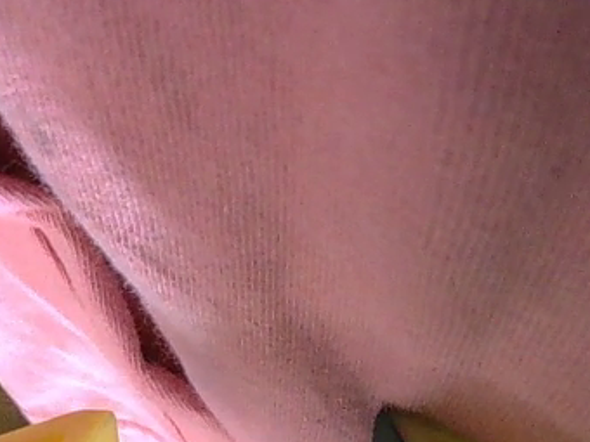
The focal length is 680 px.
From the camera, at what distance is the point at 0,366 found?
187 millimetres

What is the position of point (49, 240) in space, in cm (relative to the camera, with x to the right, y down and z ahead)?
(-4.3, 0.3, 11.6)

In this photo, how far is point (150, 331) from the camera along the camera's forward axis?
129 millimetres

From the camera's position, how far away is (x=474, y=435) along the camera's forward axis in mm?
84

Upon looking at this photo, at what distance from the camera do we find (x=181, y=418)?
0.149m

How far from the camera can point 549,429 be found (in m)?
0.073

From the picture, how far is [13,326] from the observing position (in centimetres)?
16.6

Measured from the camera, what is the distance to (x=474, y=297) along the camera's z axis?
6.7 centimetres

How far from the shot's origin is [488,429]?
0.268ft

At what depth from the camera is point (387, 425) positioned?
0.292 ft
